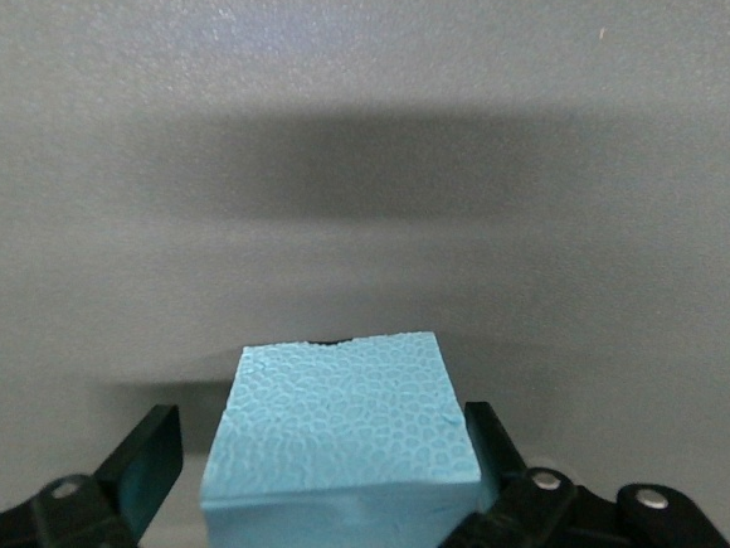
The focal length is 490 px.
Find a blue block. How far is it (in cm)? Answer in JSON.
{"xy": [341, 450], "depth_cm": 11.0}
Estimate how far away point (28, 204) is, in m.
0.133
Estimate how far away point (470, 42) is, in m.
0.124
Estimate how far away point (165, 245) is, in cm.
13.8
